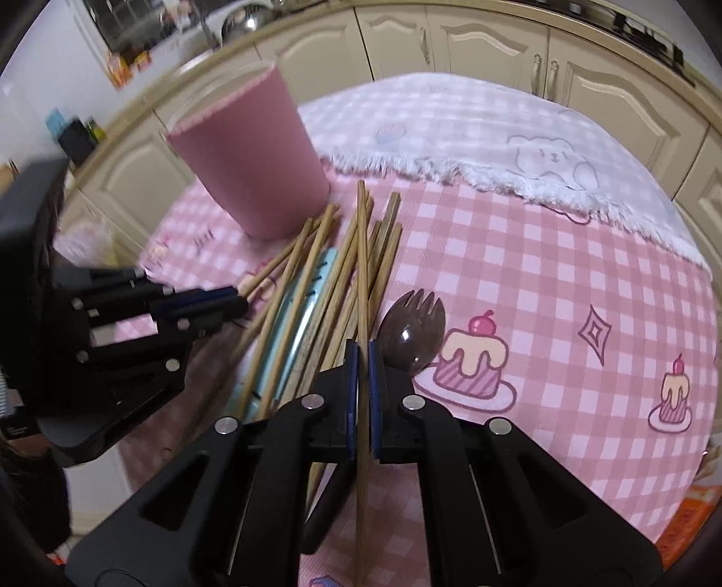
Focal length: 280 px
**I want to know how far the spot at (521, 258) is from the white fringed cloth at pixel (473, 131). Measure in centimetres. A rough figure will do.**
Somewhere around 13 cm.

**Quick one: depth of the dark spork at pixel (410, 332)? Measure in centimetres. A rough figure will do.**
It's about 14 cm away.

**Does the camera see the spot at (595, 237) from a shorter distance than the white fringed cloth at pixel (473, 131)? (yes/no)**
Yes.

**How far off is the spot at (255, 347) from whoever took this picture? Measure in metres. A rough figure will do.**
Estimated at 0.16 m.

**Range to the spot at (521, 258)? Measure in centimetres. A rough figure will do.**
Around 15 cm.

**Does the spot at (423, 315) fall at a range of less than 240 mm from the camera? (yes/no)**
Yes.

